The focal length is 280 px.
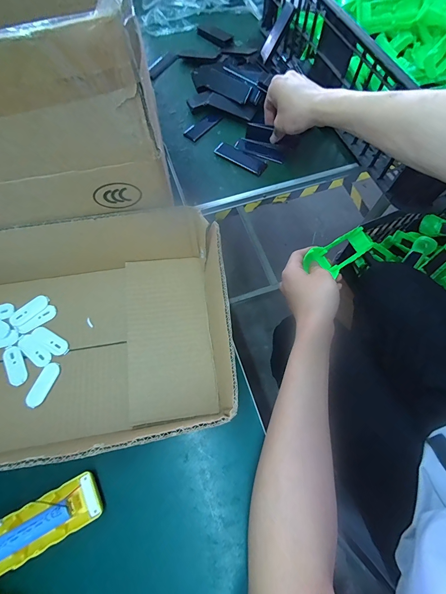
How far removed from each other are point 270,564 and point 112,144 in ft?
1.17

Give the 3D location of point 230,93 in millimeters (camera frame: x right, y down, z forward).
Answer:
(14, -385, 537)

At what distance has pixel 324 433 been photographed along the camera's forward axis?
0.28 metres

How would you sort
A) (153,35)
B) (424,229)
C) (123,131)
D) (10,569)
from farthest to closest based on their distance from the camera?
(424,229), (153,35), (10,569), (123,131)

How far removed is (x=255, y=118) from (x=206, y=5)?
1.298 ft

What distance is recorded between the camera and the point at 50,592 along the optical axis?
0.26 metres

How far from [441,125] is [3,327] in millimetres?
535

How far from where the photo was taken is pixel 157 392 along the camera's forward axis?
314 millimetres

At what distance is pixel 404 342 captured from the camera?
1.650 ft

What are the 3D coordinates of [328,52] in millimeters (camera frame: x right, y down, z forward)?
(186, -430, 498)

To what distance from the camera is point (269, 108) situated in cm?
45.2

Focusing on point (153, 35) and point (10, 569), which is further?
point (153, 35)

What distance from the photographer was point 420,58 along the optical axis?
53.5 centimetres

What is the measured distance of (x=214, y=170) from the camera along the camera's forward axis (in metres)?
0.49

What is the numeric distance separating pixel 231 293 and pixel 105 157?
1054 millimetres

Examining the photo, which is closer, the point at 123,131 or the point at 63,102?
the point at 63,102

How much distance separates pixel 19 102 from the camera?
189 mm

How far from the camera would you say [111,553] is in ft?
0.90

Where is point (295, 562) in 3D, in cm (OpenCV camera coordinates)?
(5.5, 20.1, 21.5)

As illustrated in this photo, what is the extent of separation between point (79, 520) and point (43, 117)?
350 millimetres

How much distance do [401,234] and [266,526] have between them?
0.82 metres

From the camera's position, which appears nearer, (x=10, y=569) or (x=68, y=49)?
(x=68, y=49)

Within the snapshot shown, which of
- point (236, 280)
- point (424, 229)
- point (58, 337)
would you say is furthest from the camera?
point (236, 280)
